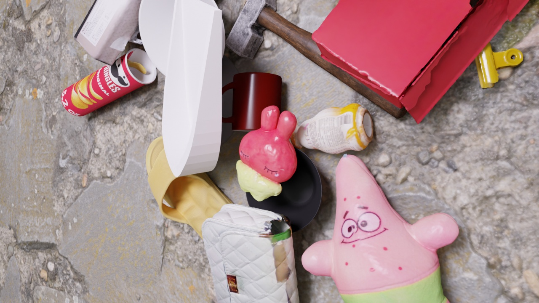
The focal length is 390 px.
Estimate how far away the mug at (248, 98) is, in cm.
57.6
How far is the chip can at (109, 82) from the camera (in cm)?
77.9
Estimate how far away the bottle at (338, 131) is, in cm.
52.6
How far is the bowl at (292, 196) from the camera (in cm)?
56.4
